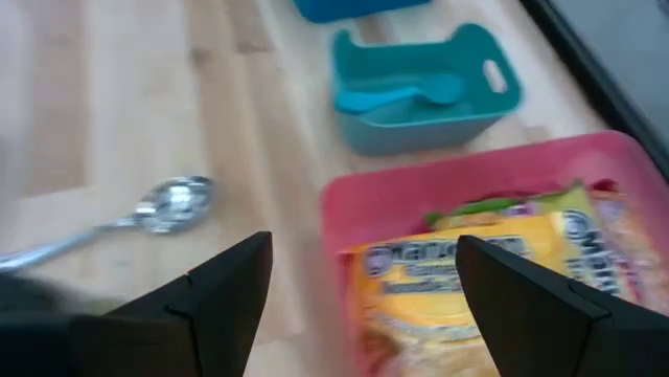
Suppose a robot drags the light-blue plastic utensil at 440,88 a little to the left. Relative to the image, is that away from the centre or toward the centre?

Toward the centre

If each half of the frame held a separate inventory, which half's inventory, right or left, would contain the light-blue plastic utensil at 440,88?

Right

